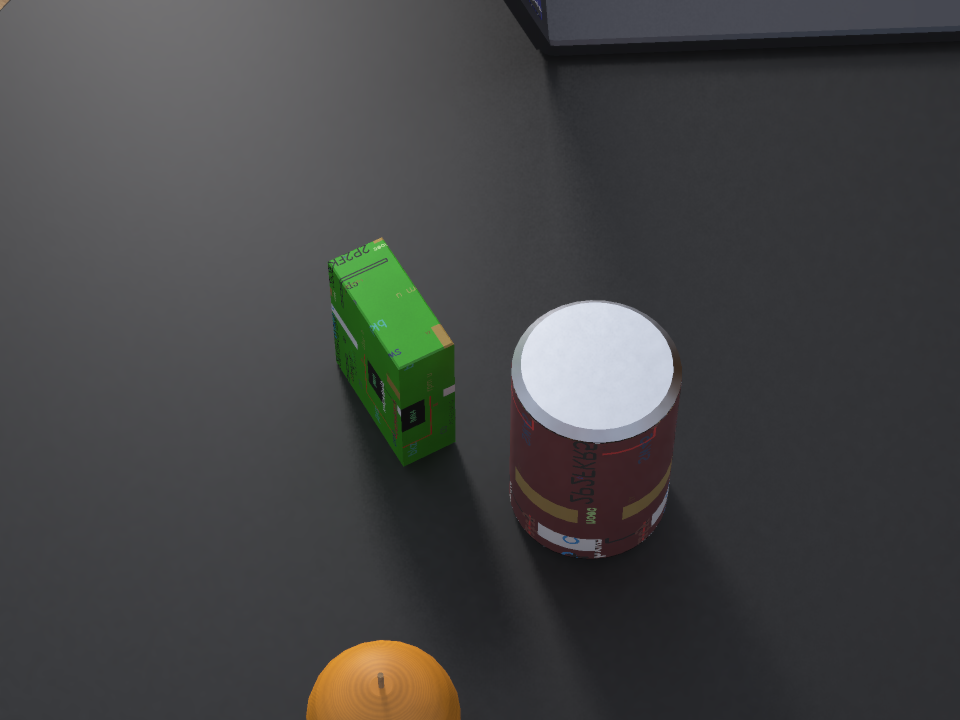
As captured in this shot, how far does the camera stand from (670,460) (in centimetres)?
112.1

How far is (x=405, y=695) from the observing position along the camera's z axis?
1.047m

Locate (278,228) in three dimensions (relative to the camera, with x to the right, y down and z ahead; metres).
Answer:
(-0.101, -0.066, 1.256)

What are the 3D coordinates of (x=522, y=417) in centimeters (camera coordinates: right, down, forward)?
(1.8, 2.5, 108.0)

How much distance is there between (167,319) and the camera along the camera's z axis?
1.225m

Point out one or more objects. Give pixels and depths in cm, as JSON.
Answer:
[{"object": "can", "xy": [592, 428], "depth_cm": 106.1}]

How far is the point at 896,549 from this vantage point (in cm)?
115.4

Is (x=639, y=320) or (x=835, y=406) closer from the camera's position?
(x=639, y=320)

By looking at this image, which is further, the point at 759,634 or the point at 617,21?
the point at 617,21

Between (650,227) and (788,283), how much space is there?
0.075 metres

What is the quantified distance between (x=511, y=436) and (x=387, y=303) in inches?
3.25

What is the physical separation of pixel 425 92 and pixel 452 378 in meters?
0.224

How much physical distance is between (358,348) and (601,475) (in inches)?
5.65

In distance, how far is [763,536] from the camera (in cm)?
115.8

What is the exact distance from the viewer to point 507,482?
117.4 cm

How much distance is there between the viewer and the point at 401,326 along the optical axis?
1121 mm

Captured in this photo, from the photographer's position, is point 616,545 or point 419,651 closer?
point 419,651

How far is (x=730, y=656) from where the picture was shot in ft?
3.685
